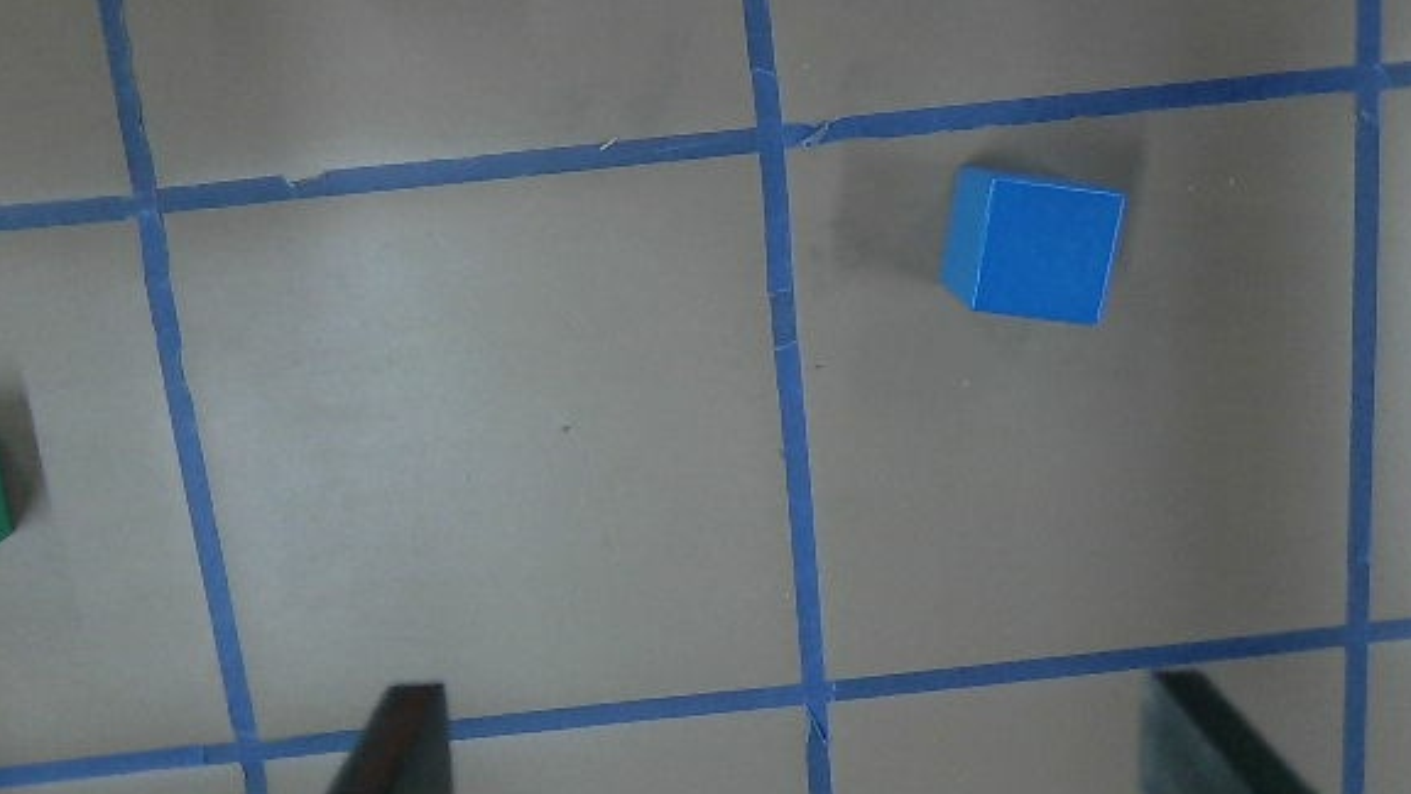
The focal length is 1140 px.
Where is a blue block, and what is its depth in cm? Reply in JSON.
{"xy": [1032, 241], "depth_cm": 40.8}
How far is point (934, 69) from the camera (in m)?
0.444
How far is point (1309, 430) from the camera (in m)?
0.476
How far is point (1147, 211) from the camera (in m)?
0.456
